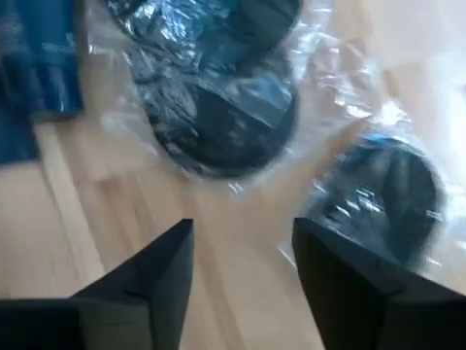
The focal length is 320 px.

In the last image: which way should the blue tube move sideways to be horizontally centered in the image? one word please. Right.
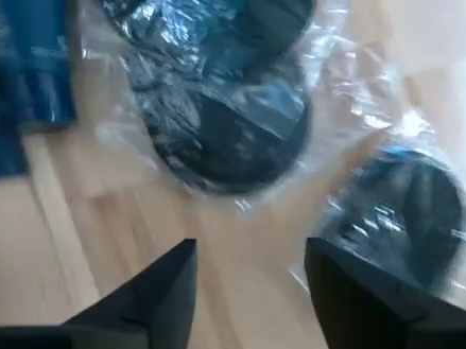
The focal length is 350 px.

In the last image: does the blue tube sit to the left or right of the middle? Left.
